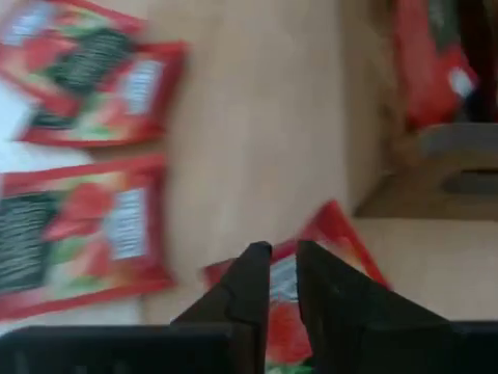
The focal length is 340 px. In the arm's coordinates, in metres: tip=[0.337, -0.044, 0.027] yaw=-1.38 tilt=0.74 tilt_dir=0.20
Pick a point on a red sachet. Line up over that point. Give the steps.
Red sachet: at (333, 234)
Where the gripper would land: (274, 262)
Offset right in the image ≈ 0.024 m
Offset up in the image ≈ 0.010 m
Image right, in the arm's axes = (cos(yaw), sin(yaw)) = (cos(-1.38), sin(-1.38)) = (0.190, -0.982)
Image up, in the arm's axes = (-sin(yaw), cos(yaw)) = (0.982, 0.190)
Move = offset right × image right + offset up × image up = 0.024 × (0.190, -0.982) + 0.010 × (0.982, 0.190) = (0.014, -0.022) m
Target = tip + move = (0.337, -0.044) + (0.014, -0.022) = (0.351, -0.066) m
Length of the move = √(0.014² + (-0.022)²) = 0.026 m
Lined up before the move (within 0.02 m)? 0.026 ≥ 0.02, so no
